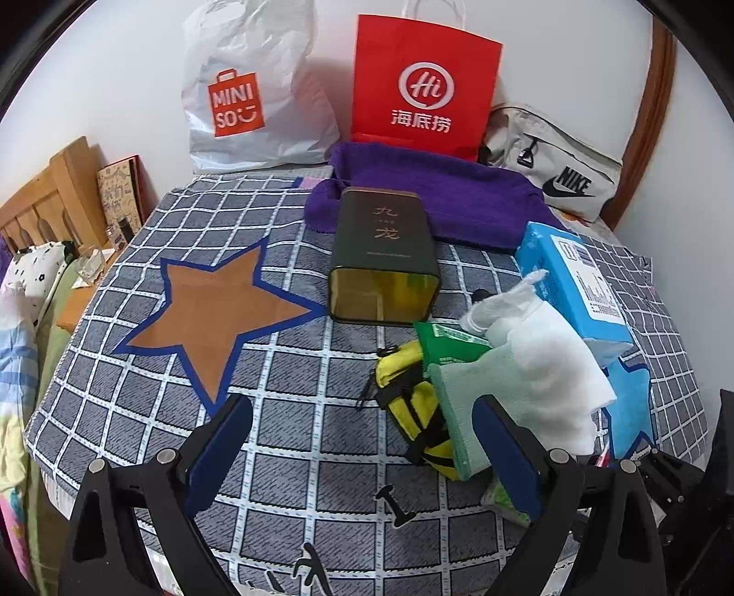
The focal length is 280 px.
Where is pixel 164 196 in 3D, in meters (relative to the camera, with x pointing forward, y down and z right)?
(0.318, -0.184, -0.297)

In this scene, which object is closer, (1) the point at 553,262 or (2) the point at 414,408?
(2) the point at 414,408

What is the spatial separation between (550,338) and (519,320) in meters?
0.026

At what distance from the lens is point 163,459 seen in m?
0.060

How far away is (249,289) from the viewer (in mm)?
239

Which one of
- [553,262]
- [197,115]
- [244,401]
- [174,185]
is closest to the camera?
[244,401]

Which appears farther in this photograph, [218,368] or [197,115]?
[197,115]

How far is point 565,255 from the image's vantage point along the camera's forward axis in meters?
0.233

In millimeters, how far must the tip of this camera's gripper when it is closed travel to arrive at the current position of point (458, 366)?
61

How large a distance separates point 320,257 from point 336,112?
1.159ft

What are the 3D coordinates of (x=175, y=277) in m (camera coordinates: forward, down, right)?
(0.240, -0.042, -0.191)

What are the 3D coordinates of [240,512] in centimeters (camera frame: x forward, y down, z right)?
(13.2, 12.0, -7.6)

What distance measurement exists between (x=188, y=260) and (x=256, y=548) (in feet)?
0.891

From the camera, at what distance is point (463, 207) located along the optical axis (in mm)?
361

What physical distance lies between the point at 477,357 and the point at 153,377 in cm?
24.8

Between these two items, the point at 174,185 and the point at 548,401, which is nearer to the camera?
the point at 548,401

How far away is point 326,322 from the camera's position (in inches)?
8.92

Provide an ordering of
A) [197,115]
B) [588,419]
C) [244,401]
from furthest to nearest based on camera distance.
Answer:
[197,115] > [588,419] > [244,401]

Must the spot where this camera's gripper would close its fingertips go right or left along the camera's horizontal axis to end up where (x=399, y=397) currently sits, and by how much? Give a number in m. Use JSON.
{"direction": "right", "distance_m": 0.024}

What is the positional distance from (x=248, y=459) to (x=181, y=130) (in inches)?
26.79

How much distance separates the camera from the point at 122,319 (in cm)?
19.8

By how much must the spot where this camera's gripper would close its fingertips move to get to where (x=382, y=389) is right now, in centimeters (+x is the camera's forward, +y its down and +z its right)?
(4.7, 1.1, 1.3)

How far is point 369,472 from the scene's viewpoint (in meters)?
0.160

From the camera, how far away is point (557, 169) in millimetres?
372

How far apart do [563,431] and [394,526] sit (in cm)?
12.0

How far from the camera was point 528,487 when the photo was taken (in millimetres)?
60

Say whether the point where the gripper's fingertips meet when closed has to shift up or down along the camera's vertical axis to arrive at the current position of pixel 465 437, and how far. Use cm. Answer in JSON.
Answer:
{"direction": "down", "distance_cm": 3.1}
